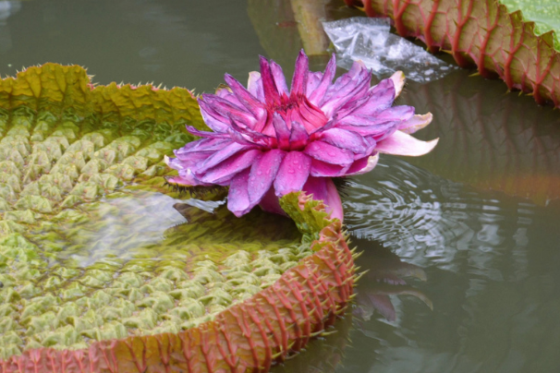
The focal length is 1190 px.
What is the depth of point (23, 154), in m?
1.176
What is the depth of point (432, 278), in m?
1.144
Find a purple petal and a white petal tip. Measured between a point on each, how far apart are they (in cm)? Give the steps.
Purple petal: at (370, 128), depth ≈ 110.7 cm
White petal tip: at (405, 145), depth ≈ 114.6 cm
Difference in the image plane ≈ 4.0 cm
Depth difference = 114.6 − 110.7 = 3.9 cm
Distance = √(difference in the image plane² + depth difference²) = √(4.0² + 3.9²) = 5.6 cm
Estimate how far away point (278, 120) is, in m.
1.077
